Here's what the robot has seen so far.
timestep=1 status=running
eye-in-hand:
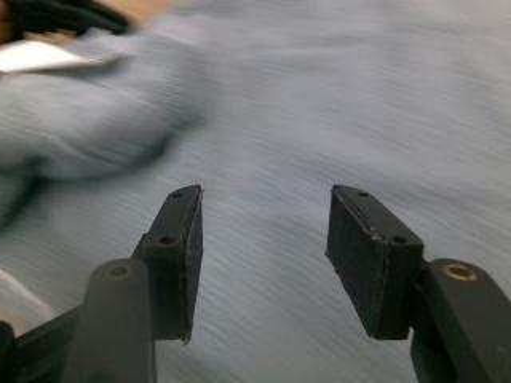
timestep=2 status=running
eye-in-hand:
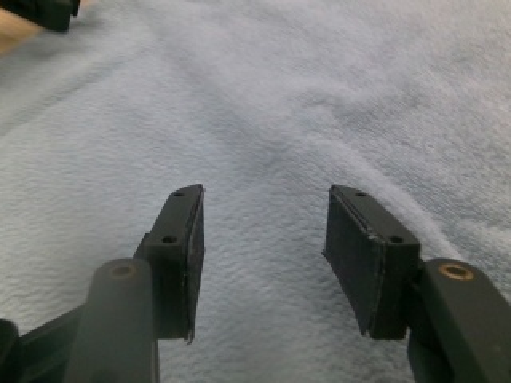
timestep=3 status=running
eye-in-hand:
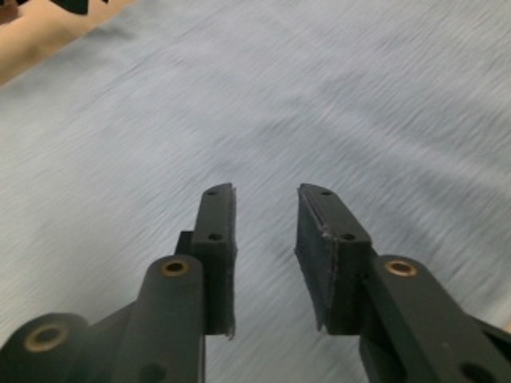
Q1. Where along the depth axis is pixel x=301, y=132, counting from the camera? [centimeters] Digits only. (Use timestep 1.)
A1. 21

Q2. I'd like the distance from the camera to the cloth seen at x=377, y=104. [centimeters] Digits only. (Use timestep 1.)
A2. 22

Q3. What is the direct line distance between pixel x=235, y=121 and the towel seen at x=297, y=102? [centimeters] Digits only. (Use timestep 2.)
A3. 4

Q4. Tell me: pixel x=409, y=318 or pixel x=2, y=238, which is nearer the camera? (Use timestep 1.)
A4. pixel x=409, y=318

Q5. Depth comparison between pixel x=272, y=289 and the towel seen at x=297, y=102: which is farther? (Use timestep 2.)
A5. towel seen at x=297, y=102

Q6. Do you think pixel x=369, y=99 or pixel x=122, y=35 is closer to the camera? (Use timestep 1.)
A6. pixel x=369, y=99

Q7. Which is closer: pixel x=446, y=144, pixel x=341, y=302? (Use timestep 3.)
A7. pixel x=341, y=302

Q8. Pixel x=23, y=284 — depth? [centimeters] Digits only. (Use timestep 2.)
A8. 16

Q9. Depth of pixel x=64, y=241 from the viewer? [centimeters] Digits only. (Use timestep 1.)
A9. 20

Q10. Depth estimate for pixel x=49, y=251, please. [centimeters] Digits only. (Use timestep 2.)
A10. 17

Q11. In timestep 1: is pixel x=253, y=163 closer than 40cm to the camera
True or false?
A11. true

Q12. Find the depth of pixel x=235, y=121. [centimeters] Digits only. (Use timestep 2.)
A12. 19

